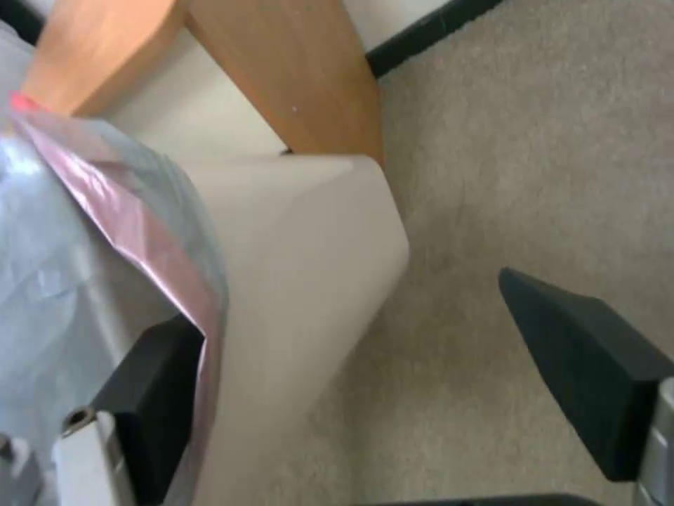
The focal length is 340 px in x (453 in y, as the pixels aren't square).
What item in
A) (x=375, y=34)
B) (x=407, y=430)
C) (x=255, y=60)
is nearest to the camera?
(x=255, y=60)

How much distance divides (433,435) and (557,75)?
1.514 ft

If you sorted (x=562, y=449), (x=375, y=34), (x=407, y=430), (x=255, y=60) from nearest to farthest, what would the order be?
(x=255, y=60) → (x=562, y=449) → (x=407, y=430) → (x=375, y=34)

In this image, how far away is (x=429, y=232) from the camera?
22.54 inches

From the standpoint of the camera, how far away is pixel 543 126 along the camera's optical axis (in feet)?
1.73

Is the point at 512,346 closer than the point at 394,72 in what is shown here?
Yes

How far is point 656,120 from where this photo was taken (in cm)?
45.3

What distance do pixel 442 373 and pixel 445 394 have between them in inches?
0.89

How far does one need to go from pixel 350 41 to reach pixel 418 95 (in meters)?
0.15

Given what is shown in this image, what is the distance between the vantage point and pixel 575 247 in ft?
1.50

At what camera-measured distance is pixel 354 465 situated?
521 millimetres

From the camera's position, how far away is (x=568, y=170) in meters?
0.49

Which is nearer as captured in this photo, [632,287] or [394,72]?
[632,287]

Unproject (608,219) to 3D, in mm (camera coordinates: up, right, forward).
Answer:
(34, 360, 449)

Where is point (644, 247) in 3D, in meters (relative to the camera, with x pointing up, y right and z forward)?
(0.005, 0.384, 0.421)

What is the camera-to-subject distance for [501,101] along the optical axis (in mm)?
573

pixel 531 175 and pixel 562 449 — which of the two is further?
pixel 531 175

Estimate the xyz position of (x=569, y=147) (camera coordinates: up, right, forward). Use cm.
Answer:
(11.7, 34.2, 49.9)

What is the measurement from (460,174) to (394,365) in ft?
0.86

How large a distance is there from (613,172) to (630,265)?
0.336ft

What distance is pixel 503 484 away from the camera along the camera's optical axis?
0.42 meters

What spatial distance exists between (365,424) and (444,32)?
560mm

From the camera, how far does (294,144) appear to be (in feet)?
1.25
